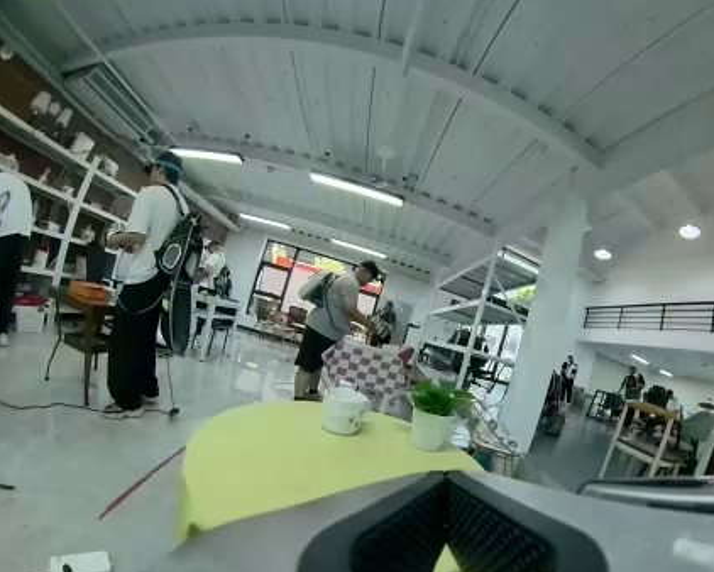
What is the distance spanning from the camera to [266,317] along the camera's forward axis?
510.2 cm

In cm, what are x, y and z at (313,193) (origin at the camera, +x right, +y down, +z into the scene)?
(-73.7, -151.3, 435.7)

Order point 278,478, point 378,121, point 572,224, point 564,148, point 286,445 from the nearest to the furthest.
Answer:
point 278,478 < point 286,445 < point 564,148 < point 572,224 < point 378,121

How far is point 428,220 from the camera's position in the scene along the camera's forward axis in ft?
12.656

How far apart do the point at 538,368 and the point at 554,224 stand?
4.233ft

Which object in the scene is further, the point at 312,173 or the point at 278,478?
the point at 312,173

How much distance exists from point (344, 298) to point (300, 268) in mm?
3085

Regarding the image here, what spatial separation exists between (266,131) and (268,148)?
1.213 ft

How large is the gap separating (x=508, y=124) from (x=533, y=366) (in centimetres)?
196.0

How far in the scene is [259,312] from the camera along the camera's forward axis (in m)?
5.110

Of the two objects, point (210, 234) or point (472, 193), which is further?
point (210, 234)

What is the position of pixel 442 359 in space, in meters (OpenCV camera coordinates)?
(1.099, 0.961, 3.124)

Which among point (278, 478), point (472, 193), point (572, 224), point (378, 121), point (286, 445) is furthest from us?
point (472, 193)

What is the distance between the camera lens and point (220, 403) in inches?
80.64

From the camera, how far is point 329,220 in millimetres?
4999

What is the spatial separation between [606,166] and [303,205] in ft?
15.119

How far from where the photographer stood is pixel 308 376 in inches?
93.97

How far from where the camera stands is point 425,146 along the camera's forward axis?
2419mm

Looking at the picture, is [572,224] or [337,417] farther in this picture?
[572,224]

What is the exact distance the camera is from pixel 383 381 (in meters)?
2.093

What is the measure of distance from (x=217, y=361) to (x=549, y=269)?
375.5 centimetres

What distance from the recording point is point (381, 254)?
5088 millimetres

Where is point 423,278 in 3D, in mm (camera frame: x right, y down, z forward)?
(1317, -178, 5057)
